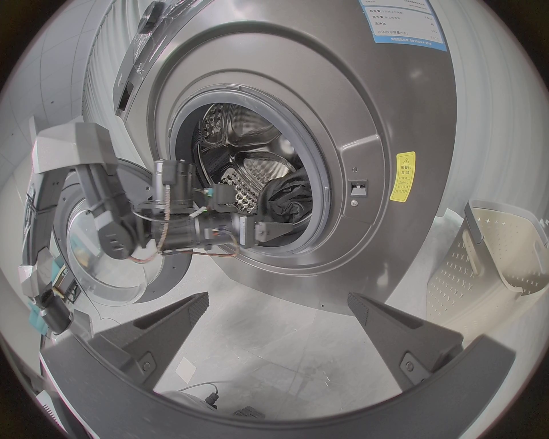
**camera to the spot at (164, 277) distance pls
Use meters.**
0.368

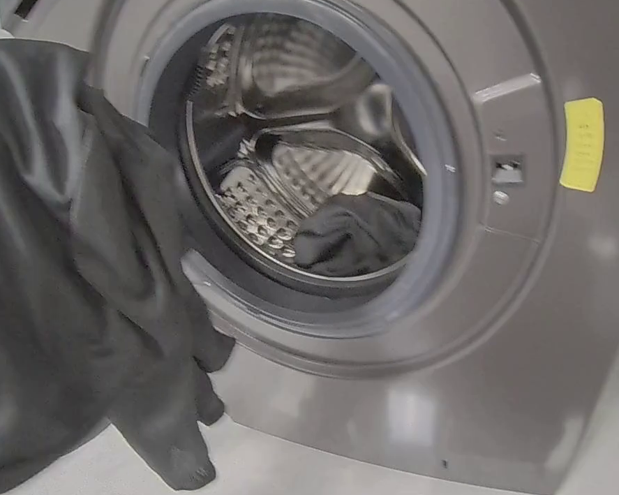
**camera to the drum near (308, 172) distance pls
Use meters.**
0.647

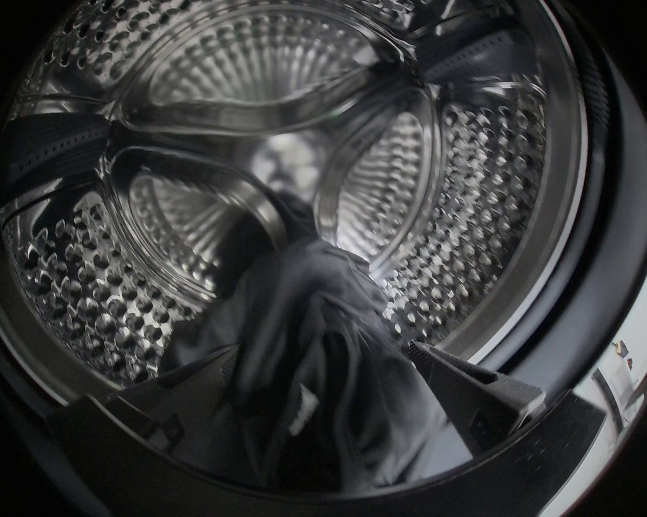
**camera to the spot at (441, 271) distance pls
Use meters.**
0.223

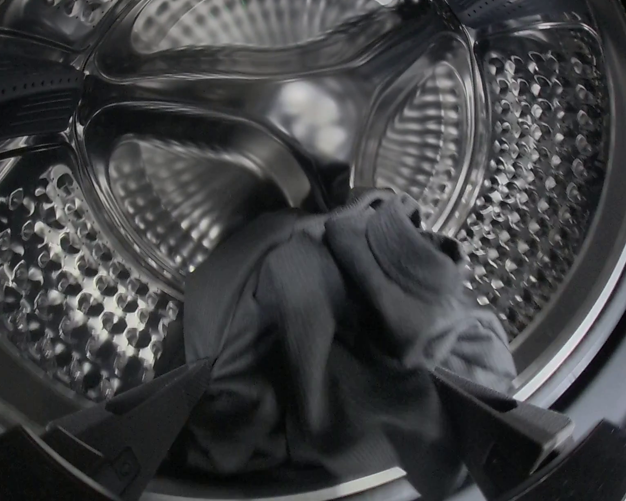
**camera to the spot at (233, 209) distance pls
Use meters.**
0.214

